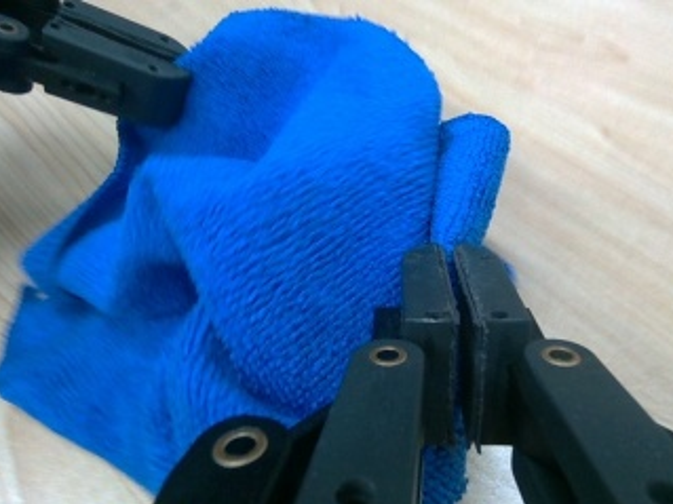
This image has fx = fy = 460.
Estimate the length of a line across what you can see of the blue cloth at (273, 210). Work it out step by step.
Real size ≈ 16.0 cm
Opposite edges: (63, 436), (416, 58)
Size in the image = sqrt((416 - 63)^2 + (436 - 58)^2) = 517 px
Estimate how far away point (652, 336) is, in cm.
14.7
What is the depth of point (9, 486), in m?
0.140
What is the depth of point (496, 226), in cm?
17.6
